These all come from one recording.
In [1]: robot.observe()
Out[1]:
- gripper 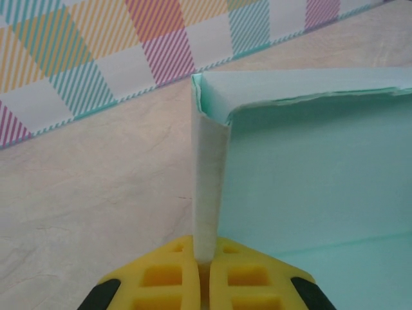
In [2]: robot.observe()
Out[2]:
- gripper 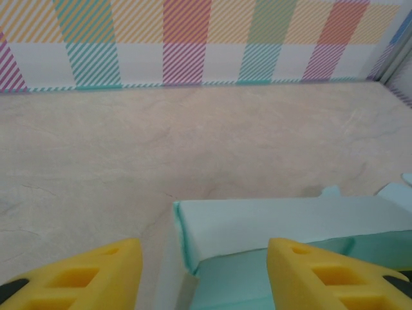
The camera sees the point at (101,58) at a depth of 47.8 cm.
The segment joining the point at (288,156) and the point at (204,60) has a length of 26.9 cm.
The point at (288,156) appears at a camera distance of 43.1 cm.
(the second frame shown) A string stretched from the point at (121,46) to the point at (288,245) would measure 49.0 cm.
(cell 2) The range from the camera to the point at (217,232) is 11.1 cm.
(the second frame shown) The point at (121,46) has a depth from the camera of 47.3 cm.
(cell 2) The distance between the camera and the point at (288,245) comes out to 8.1 cm.
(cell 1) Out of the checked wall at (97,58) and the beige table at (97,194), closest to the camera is the beige table.
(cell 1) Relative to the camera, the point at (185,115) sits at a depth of 41.8 cm.
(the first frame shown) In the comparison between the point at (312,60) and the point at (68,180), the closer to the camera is the point at (68,180).
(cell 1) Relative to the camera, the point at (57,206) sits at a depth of 34.1 cm.
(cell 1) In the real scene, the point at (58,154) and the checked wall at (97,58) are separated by 18.0 cm, point to point.
